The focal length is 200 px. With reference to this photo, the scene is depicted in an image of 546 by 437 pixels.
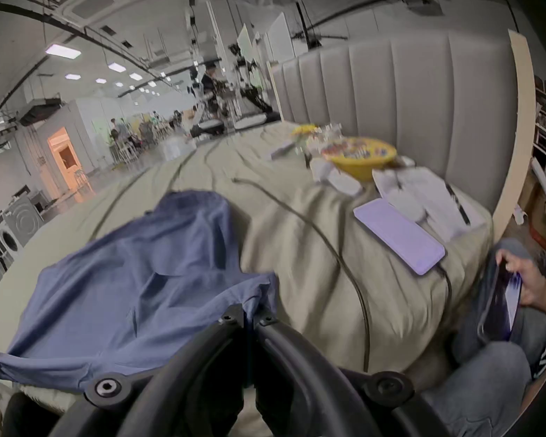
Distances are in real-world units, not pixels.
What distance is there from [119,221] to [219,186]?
32.6cm

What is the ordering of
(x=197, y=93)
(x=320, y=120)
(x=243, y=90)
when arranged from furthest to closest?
(x=197, y=93) → (x=243, y=90) → (x=320, y=120)

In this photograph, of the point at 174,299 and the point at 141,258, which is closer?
the point at 174,299

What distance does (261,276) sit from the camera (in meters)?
0.247

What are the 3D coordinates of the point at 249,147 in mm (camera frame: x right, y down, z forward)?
(-87, -283, 755)

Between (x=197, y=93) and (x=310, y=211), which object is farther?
(x=197, y=93)

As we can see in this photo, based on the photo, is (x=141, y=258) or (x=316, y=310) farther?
(x=141, y=258)

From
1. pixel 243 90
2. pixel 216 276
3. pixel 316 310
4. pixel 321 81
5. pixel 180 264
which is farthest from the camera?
pixel 243 90

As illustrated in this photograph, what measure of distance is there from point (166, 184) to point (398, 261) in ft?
2.256

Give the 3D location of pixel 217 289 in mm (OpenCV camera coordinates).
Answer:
(-68, 90, 232)

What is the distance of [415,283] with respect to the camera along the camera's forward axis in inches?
7.96

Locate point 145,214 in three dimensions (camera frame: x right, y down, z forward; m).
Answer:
(-0.306, -0.010, 0.410)

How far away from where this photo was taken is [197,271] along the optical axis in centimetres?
26.2

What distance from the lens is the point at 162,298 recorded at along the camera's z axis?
0.222 m

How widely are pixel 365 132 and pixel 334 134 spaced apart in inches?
4.32

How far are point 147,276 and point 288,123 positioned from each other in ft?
3.276

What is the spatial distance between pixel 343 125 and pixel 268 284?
2.084 feet

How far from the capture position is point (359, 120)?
55.9cm

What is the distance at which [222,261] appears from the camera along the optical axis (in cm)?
27.6

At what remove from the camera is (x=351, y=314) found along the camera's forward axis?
0.193 m

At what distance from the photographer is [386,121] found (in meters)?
0.462

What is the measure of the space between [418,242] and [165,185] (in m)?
0.710

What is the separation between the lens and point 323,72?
58.4cm
